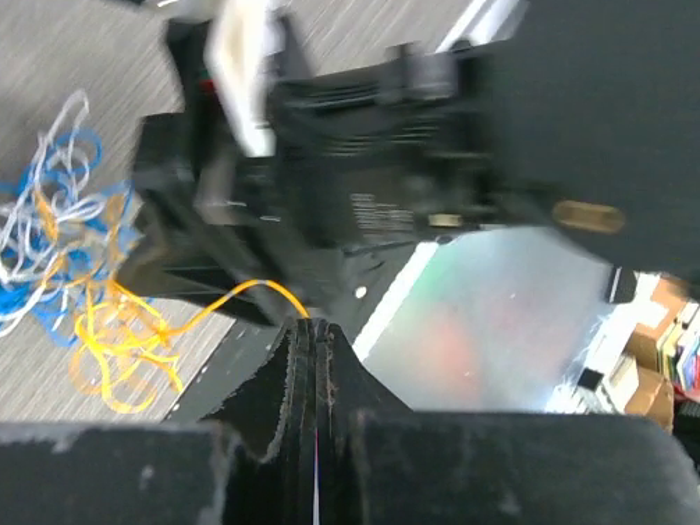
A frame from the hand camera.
Is the spot at pixel (543, 284) more remote from the camera than the spot at pixel (189, 156)? Write 1 for yes and 0 for no.

1

How far off is the spot at pixel (543, 284) from the spot at pixel (224, 39)? (in metres)

0.590 m

Depth estimate for the spot at pixel (409, 222), please. (in metres)

0.161 m

Which object, the spot at pixel (265, 217) or the spot at pixel (269, 316), has more distance to the camera?

the spot at pixel (269, 316)

depth from camera for the spot at pixel (224, 39)
(in metres)

0.116 m

Tell me the distance from the viewpoint to the spot at pixel (682, 84). (in metres)

0.075 m

